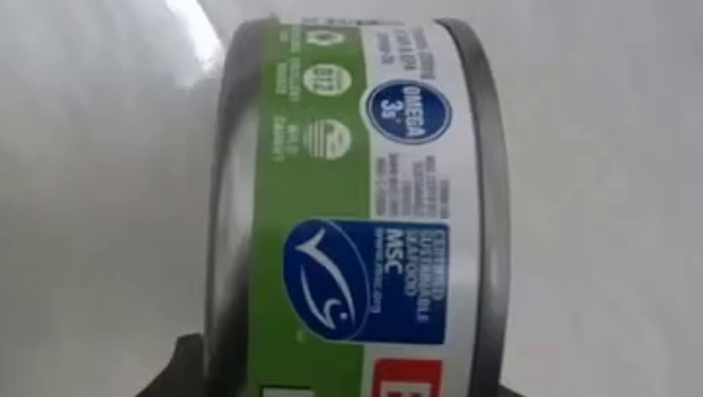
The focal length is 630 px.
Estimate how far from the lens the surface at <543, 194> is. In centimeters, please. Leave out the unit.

17.9

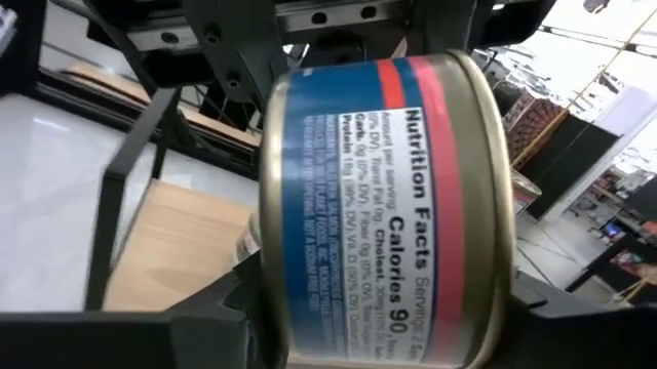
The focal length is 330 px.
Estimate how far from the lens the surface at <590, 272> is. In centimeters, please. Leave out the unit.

273.4

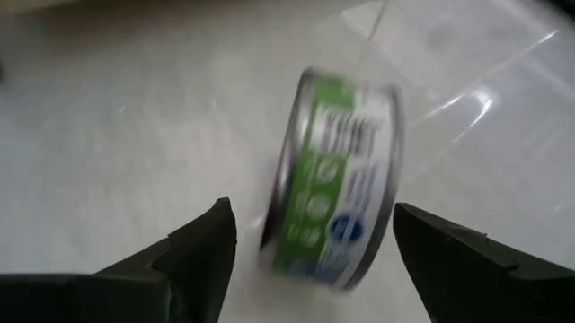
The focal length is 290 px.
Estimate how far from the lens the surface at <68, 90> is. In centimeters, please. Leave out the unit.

18.5

